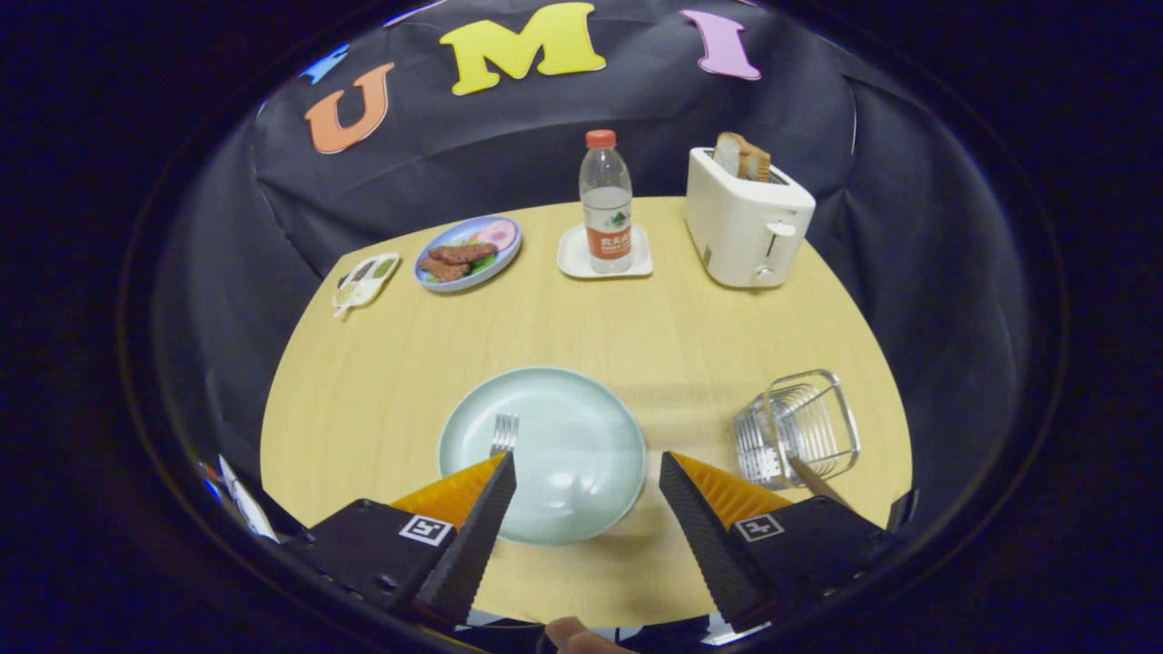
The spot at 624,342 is 0.0 centimeters above the table.
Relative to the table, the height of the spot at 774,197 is 16.9 centimeters.
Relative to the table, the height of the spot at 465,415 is 1.8 centimeters.
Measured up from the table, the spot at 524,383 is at 1.6 centimeters.
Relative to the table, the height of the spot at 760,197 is 16.7 centimeters.
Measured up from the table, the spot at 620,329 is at 0.0 centimeters.
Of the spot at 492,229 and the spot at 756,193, the spot at 492,229 is lower.
